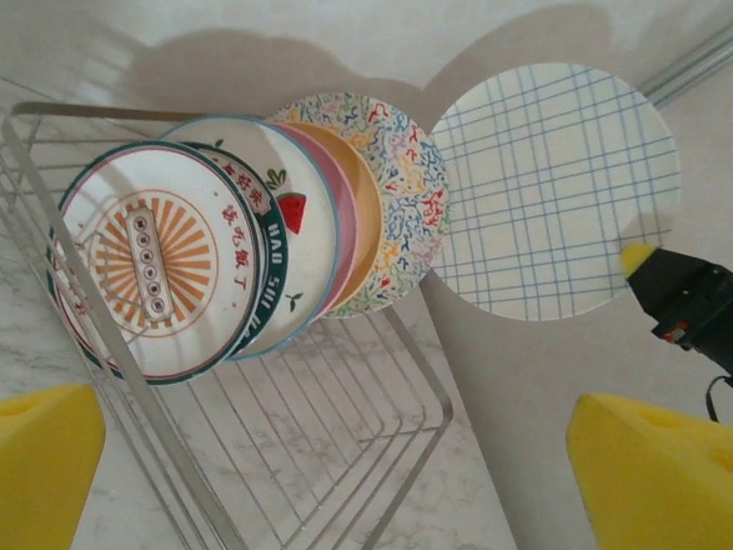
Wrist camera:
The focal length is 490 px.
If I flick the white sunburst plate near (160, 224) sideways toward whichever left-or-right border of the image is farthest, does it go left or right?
right
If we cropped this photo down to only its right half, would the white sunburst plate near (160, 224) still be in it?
no
